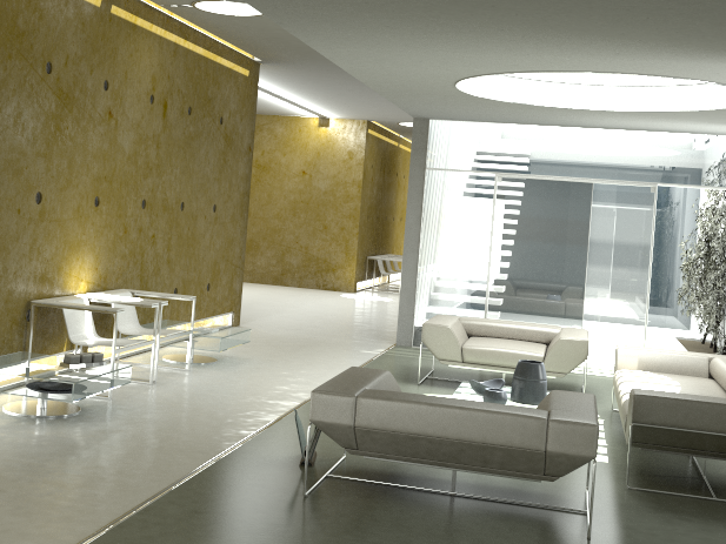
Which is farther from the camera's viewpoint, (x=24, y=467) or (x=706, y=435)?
(x=706, y=435)

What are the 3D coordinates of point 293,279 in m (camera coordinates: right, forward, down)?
(-1.34, 20.06, 0.13)

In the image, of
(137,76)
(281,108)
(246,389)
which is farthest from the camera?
(281,108)

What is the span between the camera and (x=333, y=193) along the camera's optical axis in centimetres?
1984

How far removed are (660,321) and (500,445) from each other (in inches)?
516

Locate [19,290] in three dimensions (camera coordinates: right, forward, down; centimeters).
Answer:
(-257, 771, 14)

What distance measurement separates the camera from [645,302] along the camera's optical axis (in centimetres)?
1183

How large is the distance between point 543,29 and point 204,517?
11.1ft

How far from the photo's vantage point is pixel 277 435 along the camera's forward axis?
7041 mm

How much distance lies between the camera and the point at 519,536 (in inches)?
207

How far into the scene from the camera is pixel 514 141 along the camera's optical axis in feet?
39.6

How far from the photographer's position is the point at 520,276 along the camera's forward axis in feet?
39.7

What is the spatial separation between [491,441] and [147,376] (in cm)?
427

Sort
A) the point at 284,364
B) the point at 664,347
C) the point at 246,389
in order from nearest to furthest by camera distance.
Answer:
the point at 246,389, the point at 284,364, the point at 664,347

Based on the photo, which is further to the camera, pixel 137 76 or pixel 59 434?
pixel 137 76

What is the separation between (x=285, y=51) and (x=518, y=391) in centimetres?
549

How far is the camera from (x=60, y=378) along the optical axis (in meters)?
6.74

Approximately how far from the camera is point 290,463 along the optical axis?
6.31m

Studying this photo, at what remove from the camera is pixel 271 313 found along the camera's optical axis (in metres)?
14.9

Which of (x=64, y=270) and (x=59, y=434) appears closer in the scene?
(x=59, y=434)

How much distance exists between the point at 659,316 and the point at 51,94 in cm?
1250

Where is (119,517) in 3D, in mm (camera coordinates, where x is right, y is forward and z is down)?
(-1152, 4965, 1159)

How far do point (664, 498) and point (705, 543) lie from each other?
2.73 feet
